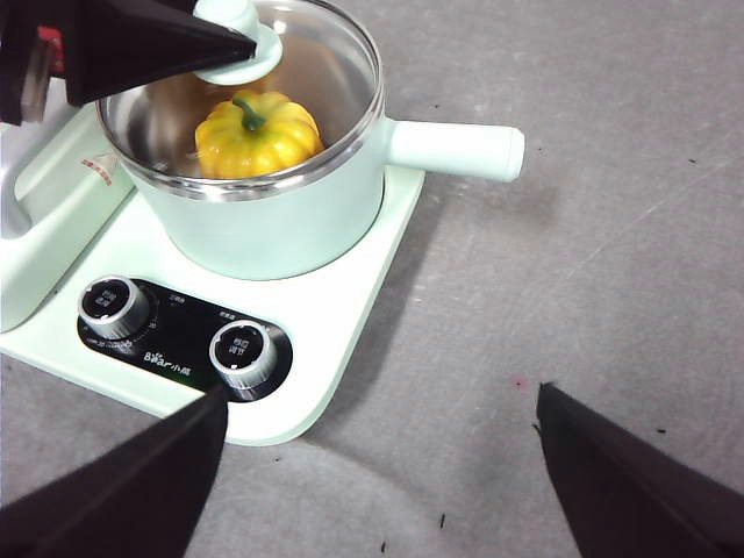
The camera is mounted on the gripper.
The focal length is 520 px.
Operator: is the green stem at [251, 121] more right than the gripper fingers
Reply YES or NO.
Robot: NO
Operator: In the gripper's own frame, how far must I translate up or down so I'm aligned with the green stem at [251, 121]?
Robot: 4.4 cm up
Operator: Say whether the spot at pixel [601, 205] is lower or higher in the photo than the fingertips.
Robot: higher
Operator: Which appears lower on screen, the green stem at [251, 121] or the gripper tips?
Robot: the gripper tips
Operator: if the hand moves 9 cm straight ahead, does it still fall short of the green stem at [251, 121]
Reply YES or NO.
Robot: YES
